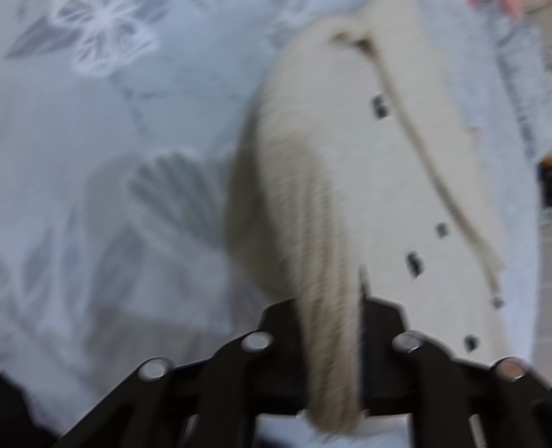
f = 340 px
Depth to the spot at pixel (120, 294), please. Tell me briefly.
Somewhere near 14.9 cm.

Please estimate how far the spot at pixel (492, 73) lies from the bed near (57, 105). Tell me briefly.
Close to 120.3 cm.

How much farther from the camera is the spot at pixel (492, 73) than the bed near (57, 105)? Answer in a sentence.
It's 75.8 cm farther away.

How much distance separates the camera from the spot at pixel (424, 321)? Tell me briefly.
About 25.8 cm.

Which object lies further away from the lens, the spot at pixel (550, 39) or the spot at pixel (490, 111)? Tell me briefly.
Looks like the spot at pixel (550, 39).

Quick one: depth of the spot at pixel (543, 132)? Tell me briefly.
Looks like 121.8 cm.

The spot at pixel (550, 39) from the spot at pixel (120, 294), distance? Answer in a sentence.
It comes to 204.7 cm.

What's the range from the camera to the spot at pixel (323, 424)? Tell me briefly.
Roughly 7.4 cm.

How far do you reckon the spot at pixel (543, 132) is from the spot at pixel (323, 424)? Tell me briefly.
About 176.6 cm apart.

